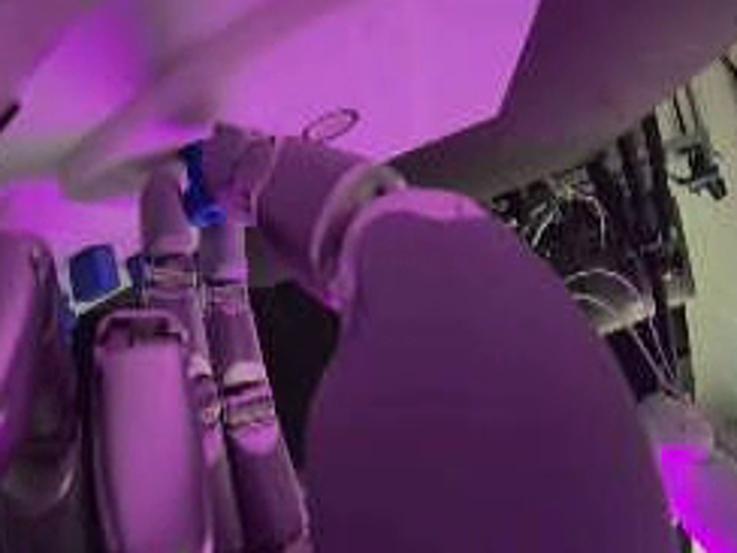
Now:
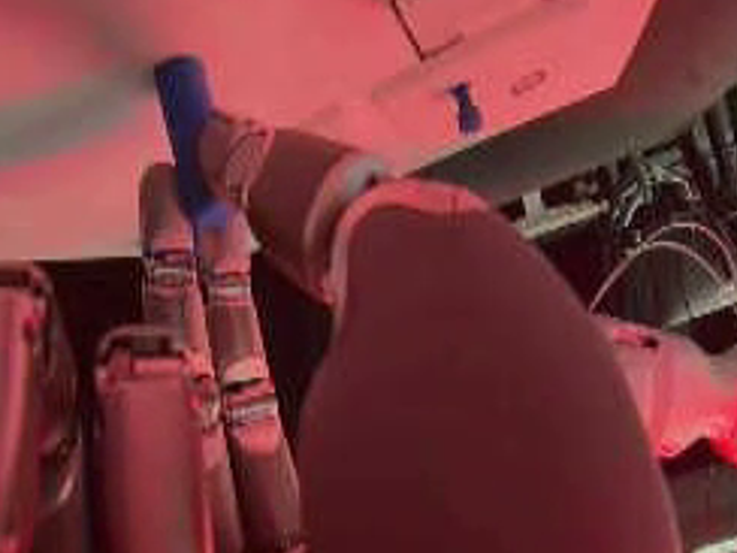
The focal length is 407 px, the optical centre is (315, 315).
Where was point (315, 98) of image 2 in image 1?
out of view
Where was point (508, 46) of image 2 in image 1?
[252, 79]
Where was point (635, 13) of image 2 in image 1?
[513, 7]
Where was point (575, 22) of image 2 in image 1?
[391, 23]
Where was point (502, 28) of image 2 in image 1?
[213, 51]
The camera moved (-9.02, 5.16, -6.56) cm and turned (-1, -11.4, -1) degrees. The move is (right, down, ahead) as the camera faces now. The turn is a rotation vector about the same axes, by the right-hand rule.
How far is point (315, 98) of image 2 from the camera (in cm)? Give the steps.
Match in image 1: out of view, so can't triangulate
Depth: about 18.2 cm
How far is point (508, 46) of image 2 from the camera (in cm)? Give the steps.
Match in image 1: (252, 79)
Lens distortion: too large to triangulate
Depth: about 17.0 cm
